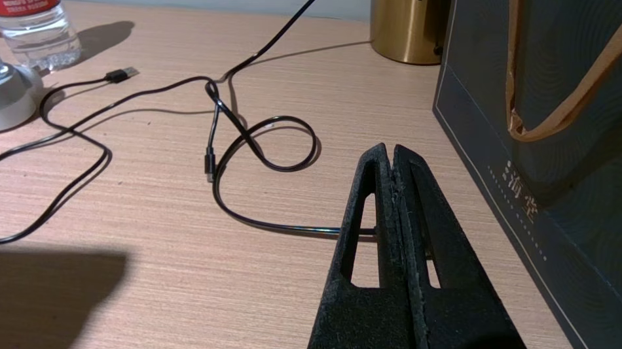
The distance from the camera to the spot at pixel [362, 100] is 17.0 in.
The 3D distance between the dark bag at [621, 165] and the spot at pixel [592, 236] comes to 1.8 in.
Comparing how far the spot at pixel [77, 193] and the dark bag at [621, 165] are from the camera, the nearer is the dark bag at [621, 165].
